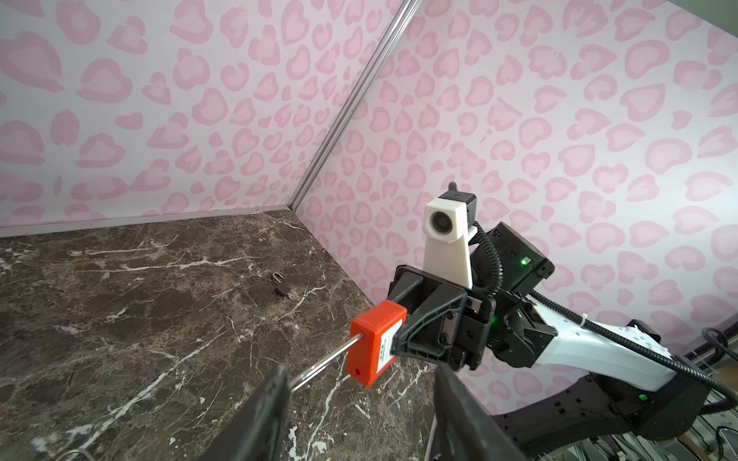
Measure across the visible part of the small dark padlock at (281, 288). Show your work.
Physical size ≈ 6.9 cm
Edges: (272, 274), (288, 297)
Size in pixels = √((288 − 272)² + (297 − 274)²) = 28 px
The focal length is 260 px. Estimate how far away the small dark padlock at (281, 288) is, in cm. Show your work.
Distance = focal length × physical size ÷ size in pixels = 260 × 6.9 ÷ 28 = 64.1 cm
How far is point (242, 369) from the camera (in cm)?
44.1
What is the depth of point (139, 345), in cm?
37.8
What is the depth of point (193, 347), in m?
0.42
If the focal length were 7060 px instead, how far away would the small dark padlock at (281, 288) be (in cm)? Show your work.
Distance = focal length × physical size ÷ size in pixels = 7060 × 6.9 ÷ 28 = 1739.8 cm
